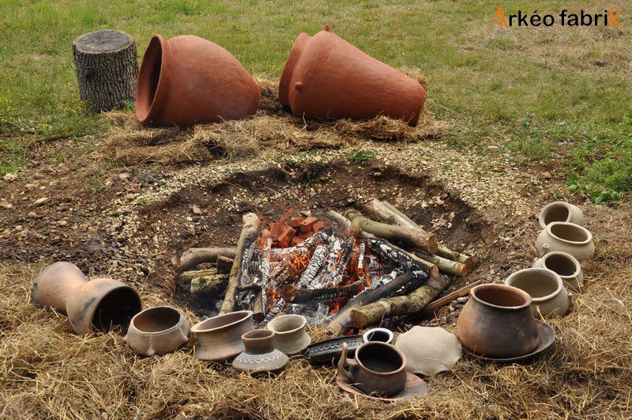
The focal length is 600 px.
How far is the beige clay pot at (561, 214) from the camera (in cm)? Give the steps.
Edges: (538, 217), (584, 215)
Physical span ≈ 32.3 cm
Span in the image = sqrt((584 - 538)^2 + (217 - 215)^2) = 46 px
Depth = focal length * physical span / span in the image = 600 * 32.3 / 46 = 421.3 cm
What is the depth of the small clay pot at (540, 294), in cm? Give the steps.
Edges: (519, 270), (564, 315)
Physical span ≈ 37.7 cm
Span in the image = sqrt((564 - 519)^2 + (315 - 270)^2) = 64 px
Depth = focal length * physical span / span in the image = 600 * 37.7 / 64 = 353.4 cm
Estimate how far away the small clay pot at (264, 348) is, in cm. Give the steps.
Edges: (232, 361), (289, 360)
Physical span ≈ 28.5 cm
Span in the image = sqrt((289 - 232)^2 + (361 - 360)^2) = 57 px
Depth = focal length * physical span / span in the image = 600 * 28.5 / 57 = 300.0 cm
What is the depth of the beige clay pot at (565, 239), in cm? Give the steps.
Edges: (535, 240), (595, 248)
Physical span ≈ 38.8 cm
Span in the image = sqrt((595 - 535)^2 + (248 - 240)^2) = 61 px
Depth = focal length * physical span / span in the image = 600 * 38.8 / 61 = 381.6 cm
